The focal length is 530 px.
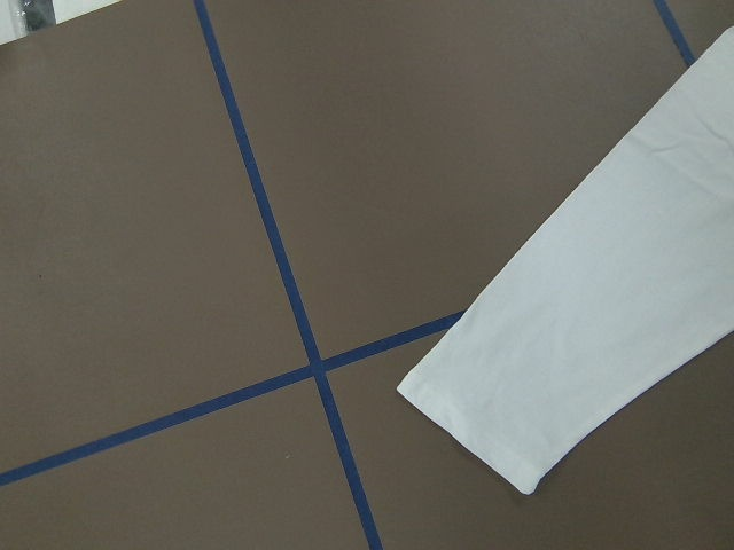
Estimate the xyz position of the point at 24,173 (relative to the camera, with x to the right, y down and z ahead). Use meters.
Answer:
(-0.319, -0.098, 0.495)

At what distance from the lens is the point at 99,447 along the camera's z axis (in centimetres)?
44.7

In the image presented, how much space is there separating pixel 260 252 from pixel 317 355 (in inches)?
4.06

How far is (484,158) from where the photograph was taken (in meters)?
0.469

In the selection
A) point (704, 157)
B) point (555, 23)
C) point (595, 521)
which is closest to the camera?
point (595, 521)

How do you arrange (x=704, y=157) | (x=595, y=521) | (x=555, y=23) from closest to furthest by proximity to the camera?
(x=595, y=521) → (x=704, y=157) → (x=555, y=23)

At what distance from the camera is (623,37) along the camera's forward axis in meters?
0.480

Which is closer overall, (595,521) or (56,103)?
(595,521)

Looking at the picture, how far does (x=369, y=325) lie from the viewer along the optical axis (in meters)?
0.451

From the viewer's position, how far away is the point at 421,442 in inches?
17.01

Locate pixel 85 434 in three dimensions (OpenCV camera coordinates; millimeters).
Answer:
(-239, 133, 450)

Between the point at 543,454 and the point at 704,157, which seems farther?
the point at 704,157

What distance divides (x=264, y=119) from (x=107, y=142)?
5.85 inches

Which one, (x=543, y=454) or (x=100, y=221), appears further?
(x=100, y=221)

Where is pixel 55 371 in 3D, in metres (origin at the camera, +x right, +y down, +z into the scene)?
(-0.270, 0.081, 0.461)

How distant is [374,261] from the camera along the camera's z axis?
0.460m

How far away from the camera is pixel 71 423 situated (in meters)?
0.453

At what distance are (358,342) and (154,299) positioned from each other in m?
0.183

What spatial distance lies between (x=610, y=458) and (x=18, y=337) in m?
0.509

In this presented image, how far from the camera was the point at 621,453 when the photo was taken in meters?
0.421

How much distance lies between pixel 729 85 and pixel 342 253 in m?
0.371

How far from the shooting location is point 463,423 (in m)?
0.432

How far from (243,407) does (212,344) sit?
0.060m
